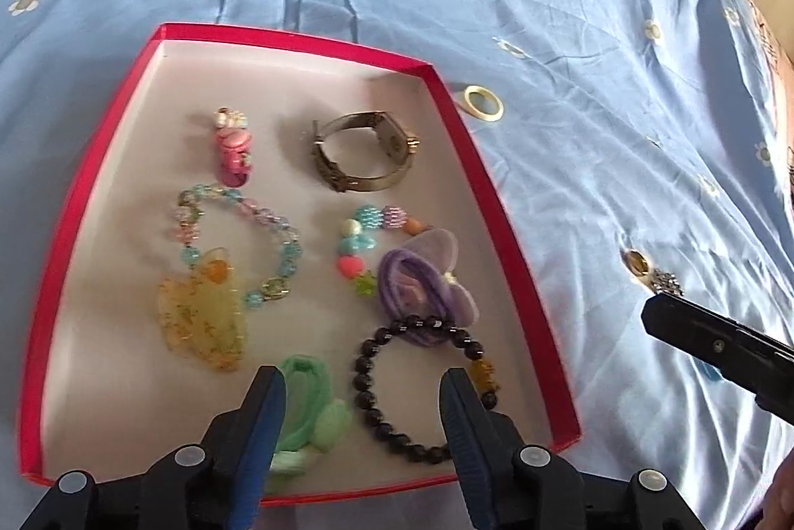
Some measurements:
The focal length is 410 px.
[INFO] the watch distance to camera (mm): 236
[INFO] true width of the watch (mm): 60
